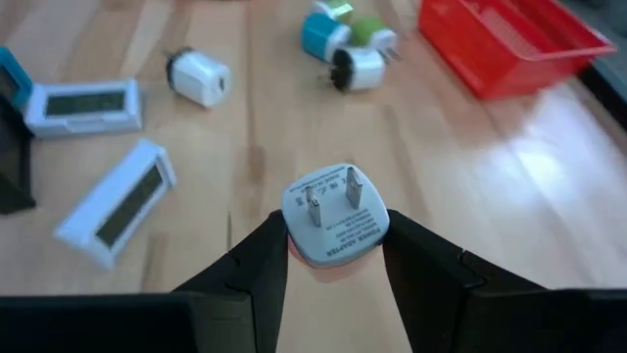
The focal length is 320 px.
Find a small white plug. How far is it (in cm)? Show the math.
Location: (197, 75)
Opposite edges: (187, 97), (208, 56)
Apparent span = sqrt((208 - 187)^2 + (97 - 56)^2) = 46 px
True span: about 3.3 cm
Depth = focal length * true span / apparent span = 320 * 3.3 / 46 = 23.0 cm
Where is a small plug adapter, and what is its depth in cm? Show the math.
Location: (334, 215)
Opposite edges: (312, 172), (356, 259)
Apparent span = sqrt((356 - 312)^2 + (259 - 172)^2) = 97 px
True span: about 3.1 cm
Depth = focal length * true span / apparent span = 320 * 3.1 / 97 = 10.2 cm
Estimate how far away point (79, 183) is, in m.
0.191
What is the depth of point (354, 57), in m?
0.252
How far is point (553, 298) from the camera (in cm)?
4.0
